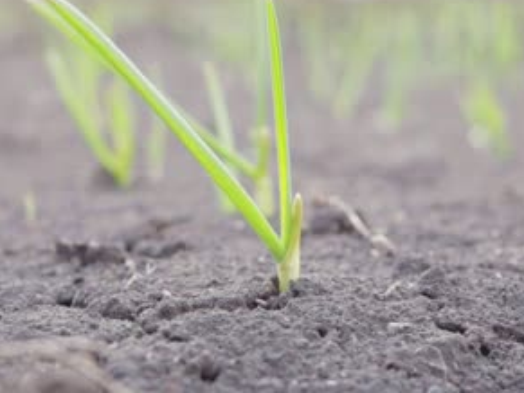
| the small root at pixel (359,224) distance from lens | 50.3 cm. |
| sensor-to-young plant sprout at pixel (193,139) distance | 40.1 cm. |
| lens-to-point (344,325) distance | 40.8 cm. |
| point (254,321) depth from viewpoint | 40.2 cm. |
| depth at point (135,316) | 42.1 cm. |
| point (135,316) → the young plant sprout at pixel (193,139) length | 6.3 cm. |
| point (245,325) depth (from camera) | 40.1 cm. |
